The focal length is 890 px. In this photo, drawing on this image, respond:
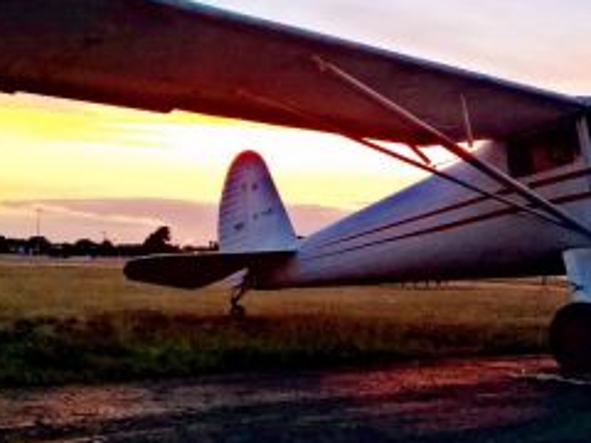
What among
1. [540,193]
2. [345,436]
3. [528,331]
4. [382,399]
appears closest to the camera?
[345,436]

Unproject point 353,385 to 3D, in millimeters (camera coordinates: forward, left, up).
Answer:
(7845, -514, -1426)

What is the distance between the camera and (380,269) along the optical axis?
12.2 m

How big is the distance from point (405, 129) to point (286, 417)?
5479mm

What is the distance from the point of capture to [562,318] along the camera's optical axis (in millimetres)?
8738

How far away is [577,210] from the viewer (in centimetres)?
957

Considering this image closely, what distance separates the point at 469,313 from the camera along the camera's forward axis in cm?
1904

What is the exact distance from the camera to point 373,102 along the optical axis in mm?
9668

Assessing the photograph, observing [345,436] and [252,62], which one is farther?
[252,62]

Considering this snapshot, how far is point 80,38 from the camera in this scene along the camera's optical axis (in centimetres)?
817

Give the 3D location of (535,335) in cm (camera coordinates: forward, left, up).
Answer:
(1353, -372, -180)

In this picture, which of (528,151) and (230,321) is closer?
(528,151)

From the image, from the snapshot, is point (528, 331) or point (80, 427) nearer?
point (80, 427)

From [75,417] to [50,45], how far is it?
3497mm

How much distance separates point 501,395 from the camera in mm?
7109

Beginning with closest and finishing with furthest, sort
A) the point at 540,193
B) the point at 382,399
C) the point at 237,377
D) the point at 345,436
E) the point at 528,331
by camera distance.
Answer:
the point at 345,436 → the point at 382,399 → the point at 237,377 → the point at 540,193 → the point at 528,331

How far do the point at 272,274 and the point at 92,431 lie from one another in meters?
8.94

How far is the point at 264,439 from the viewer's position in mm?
5179

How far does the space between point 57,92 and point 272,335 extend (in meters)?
4.59

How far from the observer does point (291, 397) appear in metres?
7.03

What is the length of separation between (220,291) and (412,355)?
19968 millimetres

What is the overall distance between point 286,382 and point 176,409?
1756 millimetres

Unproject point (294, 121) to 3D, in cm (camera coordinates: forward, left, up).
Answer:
(1040, -1, 114)
